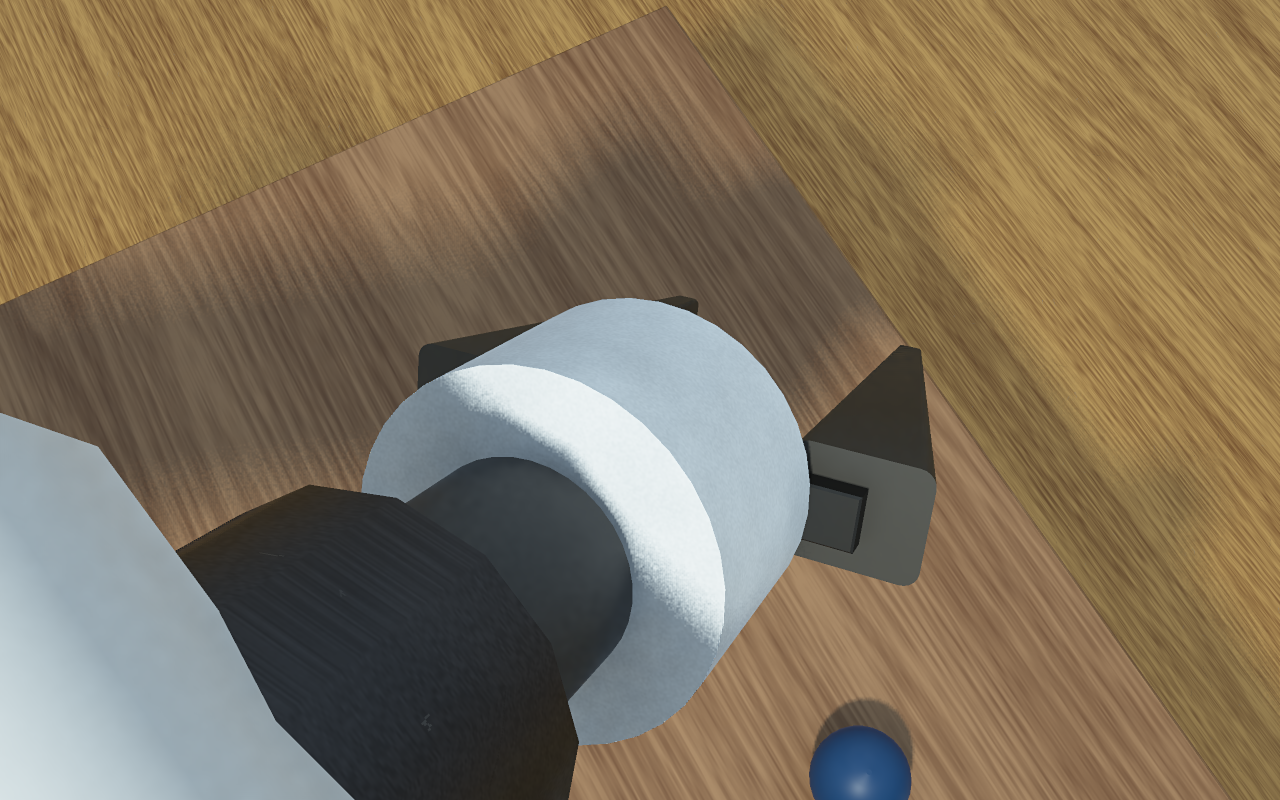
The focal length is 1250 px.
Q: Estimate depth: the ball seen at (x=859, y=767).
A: 47.8 centimetres
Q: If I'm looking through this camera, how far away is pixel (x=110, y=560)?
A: 12.8 centimetres
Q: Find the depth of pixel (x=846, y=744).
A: 48.5 centimetres
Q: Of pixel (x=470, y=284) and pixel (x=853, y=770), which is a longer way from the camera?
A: pixel (x=470, y=284)
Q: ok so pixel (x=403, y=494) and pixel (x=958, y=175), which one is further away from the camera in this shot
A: pixel (x=958, y=175)
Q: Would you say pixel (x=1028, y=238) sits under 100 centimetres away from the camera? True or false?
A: false
